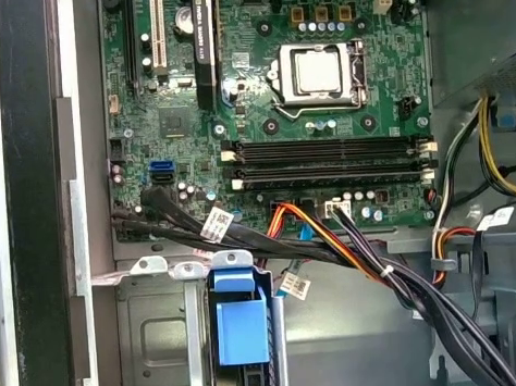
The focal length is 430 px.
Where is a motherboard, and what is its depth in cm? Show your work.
Location: (256, 98)
Opposite edges: (107, 108), (429, 108)
Size in the image = 429 − 107 = 322 px
Actual size ≈ 24.4 cm
Depth = focal length × actual size ÷ size in the image = 430 × 24.4 ÷ 322 = 32.6 cm
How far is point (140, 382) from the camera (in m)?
0.326
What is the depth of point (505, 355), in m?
0.336
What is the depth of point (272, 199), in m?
0.318
